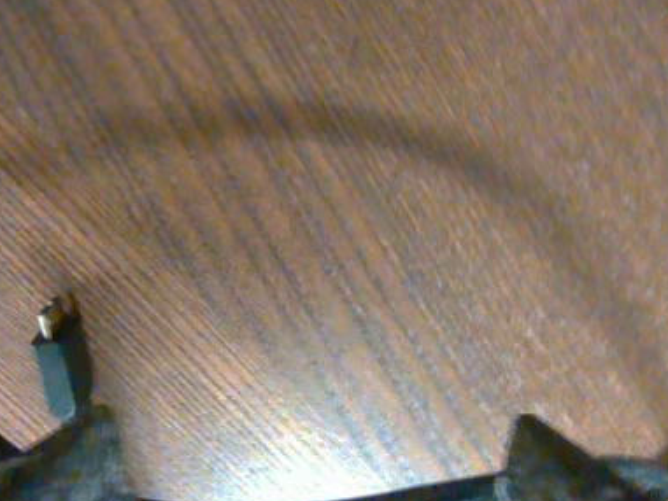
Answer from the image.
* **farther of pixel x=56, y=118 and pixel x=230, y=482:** Pixel x=230, y=482
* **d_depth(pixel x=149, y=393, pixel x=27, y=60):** 2.4 centimetres
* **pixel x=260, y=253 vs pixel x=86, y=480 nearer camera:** Pixel x=86, y=480
